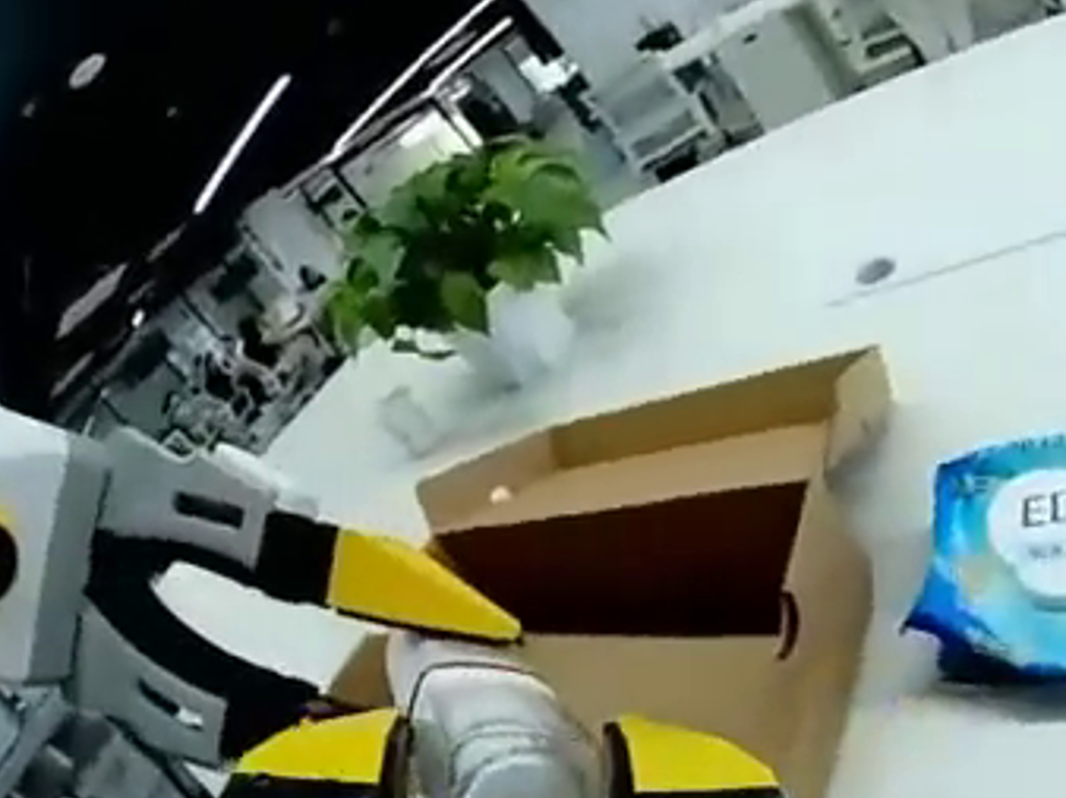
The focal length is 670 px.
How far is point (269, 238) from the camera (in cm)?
562.5
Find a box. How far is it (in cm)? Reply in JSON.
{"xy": [676, 559], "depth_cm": 34.8}
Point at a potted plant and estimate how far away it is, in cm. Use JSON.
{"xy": [458, 260], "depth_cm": 74.3}
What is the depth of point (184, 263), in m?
5.564
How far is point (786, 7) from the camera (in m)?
2.529
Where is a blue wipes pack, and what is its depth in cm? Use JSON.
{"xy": [1054, 512], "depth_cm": 21.2}
